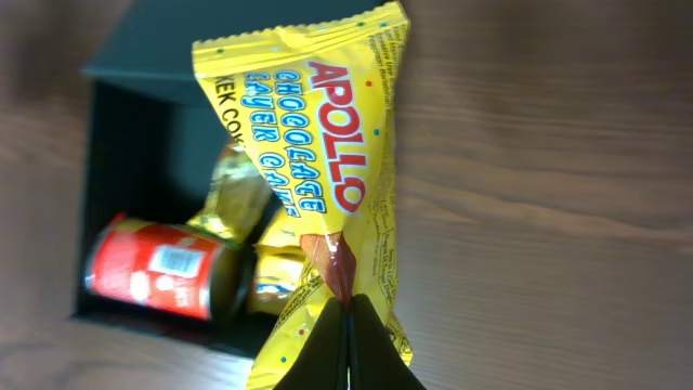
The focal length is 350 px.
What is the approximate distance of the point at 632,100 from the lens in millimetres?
257

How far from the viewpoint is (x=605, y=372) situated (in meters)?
0.26

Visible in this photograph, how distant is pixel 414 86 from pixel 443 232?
0.398ft

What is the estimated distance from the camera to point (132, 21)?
10.54 inches

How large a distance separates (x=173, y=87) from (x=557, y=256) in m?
0.32

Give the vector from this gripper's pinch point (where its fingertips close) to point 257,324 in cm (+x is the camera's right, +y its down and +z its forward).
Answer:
(-6.9, 7.0, 18.5)

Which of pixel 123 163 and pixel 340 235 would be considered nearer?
pixel 340 235

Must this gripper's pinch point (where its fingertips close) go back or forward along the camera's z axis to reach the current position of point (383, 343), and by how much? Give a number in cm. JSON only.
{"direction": "back", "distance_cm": 2.9}

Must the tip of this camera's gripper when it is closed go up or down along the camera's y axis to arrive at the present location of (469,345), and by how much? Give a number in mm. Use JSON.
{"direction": "down", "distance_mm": 87}

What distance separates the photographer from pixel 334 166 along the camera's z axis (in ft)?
0.29

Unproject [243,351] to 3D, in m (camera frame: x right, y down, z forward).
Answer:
(-0.067, 0.106, 0.233)

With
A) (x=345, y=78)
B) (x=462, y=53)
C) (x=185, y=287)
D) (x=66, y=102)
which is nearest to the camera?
(x=345, y=78)

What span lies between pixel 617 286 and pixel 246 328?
0.28m

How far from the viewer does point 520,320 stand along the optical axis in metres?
0.27

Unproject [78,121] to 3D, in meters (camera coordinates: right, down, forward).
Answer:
(-0.265, -0.071, 0.348)

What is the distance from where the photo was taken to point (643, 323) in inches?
10.07

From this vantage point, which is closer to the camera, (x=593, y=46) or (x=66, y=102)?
(x=593, y=46)

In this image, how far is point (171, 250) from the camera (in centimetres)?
25.7

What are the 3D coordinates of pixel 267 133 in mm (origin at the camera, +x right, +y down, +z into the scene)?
(-19, -15, 89)

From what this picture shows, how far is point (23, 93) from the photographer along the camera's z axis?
1.183ft

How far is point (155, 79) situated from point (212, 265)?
5.39 inches

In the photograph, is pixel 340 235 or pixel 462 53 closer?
pixel 340 235

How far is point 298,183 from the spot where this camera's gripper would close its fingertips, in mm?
39

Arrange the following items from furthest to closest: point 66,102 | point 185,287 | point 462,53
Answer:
point 66,102 → point 462,53 → point 185,287

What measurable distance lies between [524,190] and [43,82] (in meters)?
0.47

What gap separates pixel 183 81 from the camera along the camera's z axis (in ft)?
0.79

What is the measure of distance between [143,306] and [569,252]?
0.34 meters
